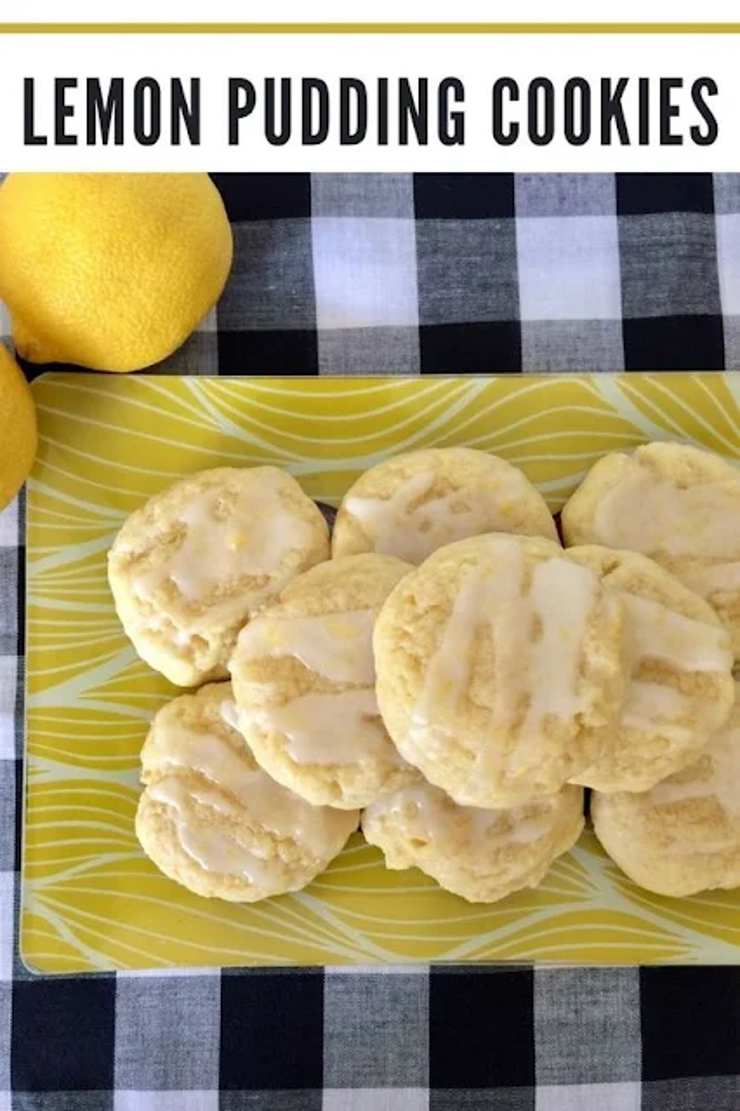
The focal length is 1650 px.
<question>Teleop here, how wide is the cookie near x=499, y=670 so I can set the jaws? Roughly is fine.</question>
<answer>7 centimeters</answer>
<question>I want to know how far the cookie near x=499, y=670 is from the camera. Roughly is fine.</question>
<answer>41 centimeters</answer>
